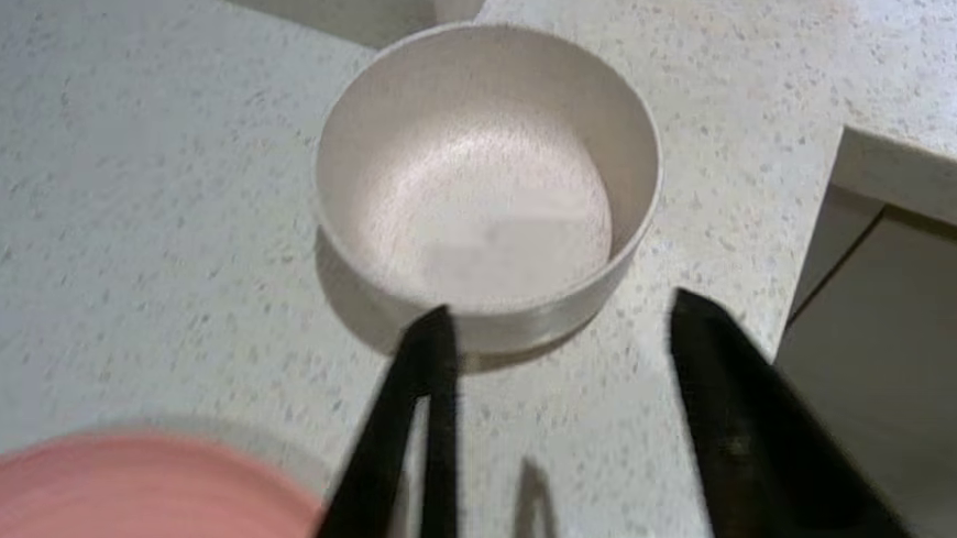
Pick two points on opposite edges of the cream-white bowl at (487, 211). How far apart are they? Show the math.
True size ≈ 10.9 cm
Endpoints: (487, 24), (487, 355)
Apparent size = 355 − 24 = 331 px
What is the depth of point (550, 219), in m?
0.262
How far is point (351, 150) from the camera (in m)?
0.235
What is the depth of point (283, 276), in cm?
26.0
